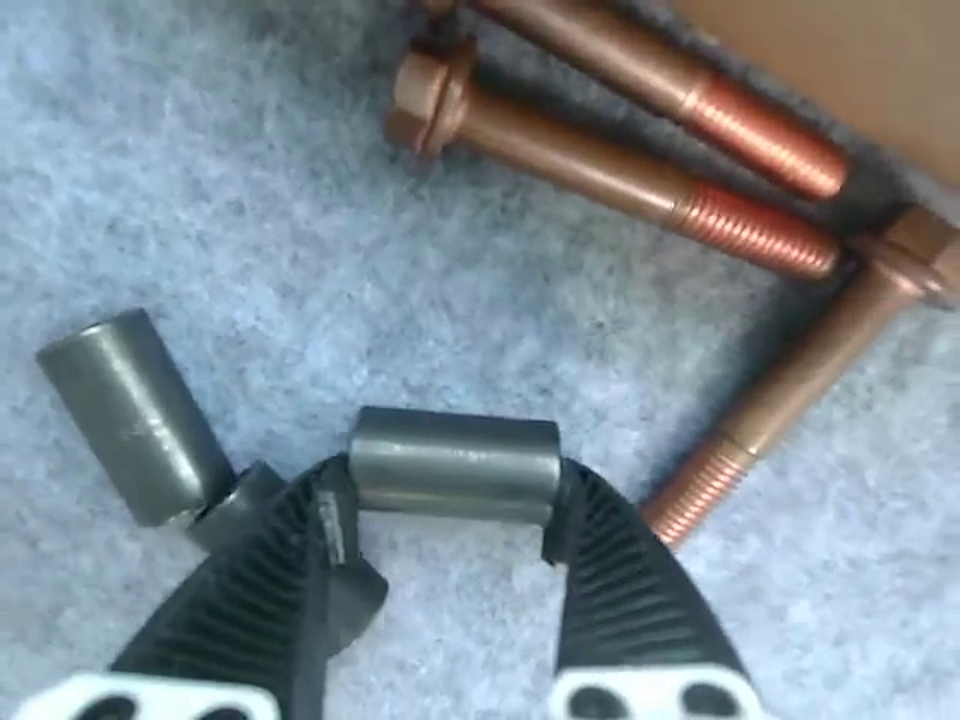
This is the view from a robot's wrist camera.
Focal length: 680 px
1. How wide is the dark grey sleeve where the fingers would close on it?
1.6 centimetres
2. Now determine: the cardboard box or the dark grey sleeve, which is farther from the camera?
the dark grey sleeve
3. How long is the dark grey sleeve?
3.3 centimetres
